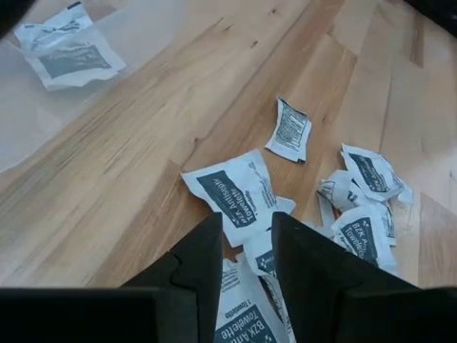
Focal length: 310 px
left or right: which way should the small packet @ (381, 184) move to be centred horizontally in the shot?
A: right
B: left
B
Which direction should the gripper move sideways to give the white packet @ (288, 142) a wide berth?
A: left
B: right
A
